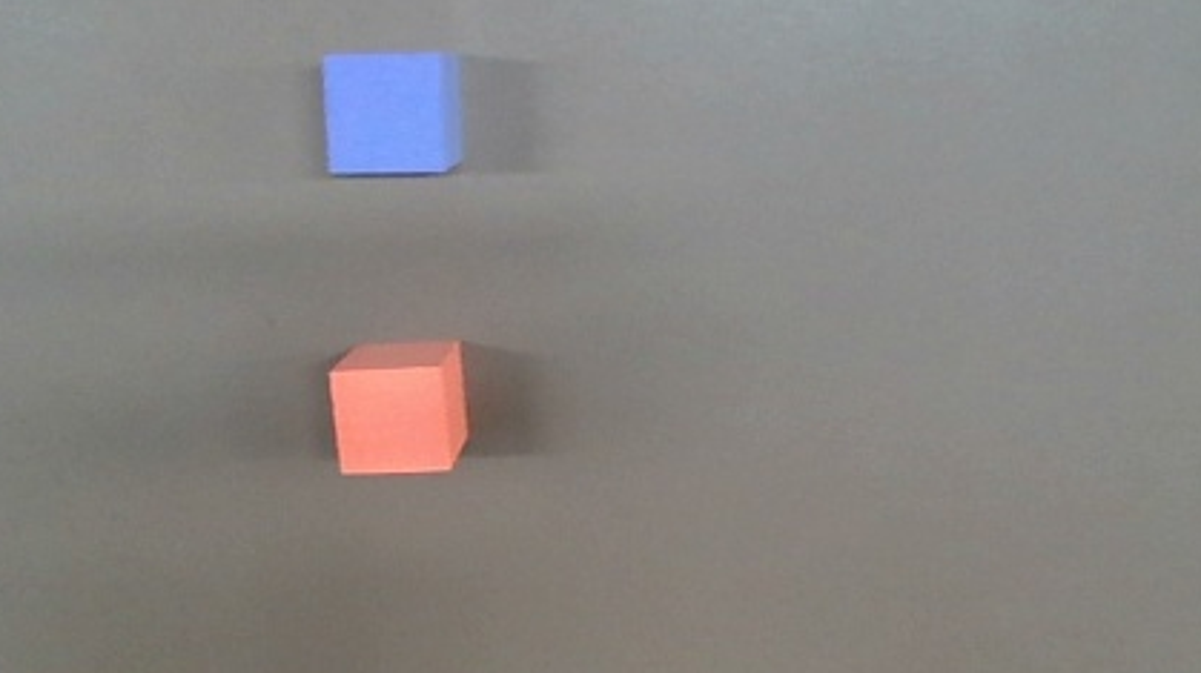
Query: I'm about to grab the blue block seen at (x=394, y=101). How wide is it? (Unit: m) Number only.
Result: 0.069
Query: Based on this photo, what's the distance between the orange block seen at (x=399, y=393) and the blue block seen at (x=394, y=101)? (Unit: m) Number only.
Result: 0.155
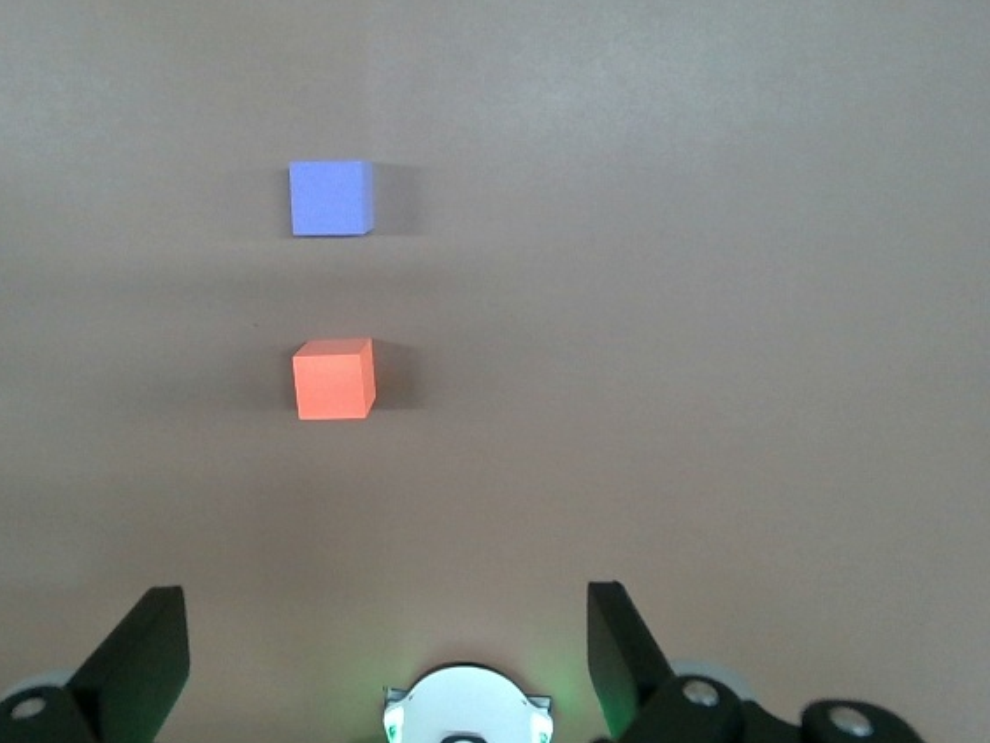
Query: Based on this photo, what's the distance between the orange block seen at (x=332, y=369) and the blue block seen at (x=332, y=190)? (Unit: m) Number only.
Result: 0.155
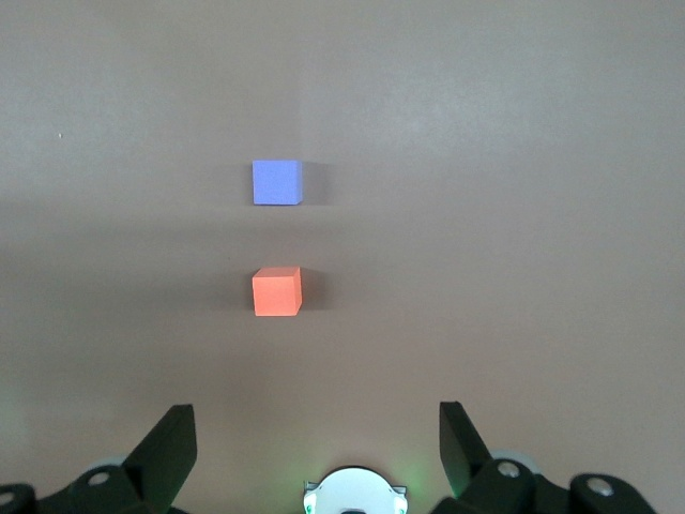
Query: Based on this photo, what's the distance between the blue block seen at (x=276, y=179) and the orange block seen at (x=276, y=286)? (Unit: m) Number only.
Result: 0.154
